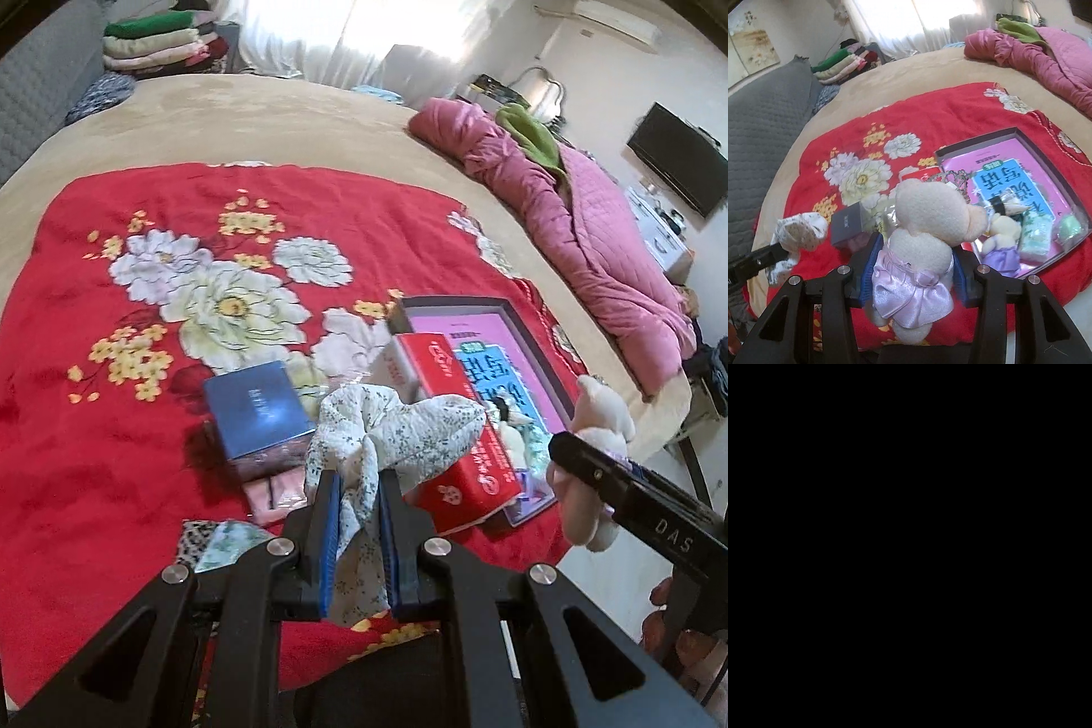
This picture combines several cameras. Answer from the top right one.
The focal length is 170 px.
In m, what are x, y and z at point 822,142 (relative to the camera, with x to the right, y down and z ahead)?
(-0.363, -0.167, 0.641)

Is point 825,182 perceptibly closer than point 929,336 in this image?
No

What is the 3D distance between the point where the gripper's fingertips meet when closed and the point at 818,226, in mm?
105

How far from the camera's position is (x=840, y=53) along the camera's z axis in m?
1.36

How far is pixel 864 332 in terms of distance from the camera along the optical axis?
8.04 inches

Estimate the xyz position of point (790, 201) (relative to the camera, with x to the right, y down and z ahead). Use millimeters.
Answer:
(-401, 59, 479)

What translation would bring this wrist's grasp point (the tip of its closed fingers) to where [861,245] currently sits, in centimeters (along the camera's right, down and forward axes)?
(-9.8, 7.5, 17.5)

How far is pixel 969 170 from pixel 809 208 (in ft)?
1.46

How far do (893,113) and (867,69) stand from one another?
144.0cm

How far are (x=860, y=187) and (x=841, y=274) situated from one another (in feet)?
1.21

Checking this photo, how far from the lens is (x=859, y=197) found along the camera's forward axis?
1.342 feet

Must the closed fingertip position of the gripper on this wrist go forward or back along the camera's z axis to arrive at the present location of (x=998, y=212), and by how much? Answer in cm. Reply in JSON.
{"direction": "forward", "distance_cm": 12.0}

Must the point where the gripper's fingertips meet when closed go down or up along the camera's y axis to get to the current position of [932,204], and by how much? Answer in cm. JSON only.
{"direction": "up", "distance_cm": 3.2}

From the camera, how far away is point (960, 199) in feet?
0.30

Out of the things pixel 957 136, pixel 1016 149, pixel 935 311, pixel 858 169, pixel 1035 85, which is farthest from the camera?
pixel 1035 85

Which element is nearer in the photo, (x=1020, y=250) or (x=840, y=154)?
(x=1020, y=250)

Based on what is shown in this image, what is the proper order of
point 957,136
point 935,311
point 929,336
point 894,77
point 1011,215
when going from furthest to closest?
point 894,77 > point 957,136 > point 1011,215 > point 929,336 > point 935,311

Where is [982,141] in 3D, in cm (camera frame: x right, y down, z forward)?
(17.2, -9.9, 37.9)

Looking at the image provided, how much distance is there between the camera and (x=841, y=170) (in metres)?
0.52

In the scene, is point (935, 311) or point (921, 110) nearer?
point (935, 311)

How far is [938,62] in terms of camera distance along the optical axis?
3.290 feet

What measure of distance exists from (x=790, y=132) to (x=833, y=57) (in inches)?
43.65

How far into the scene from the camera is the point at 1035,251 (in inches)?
7.44

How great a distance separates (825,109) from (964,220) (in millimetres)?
1286

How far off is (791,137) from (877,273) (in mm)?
1175

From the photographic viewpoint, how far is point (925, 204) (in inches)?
3.58

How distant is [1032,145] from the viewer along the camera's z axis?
31.6 cm
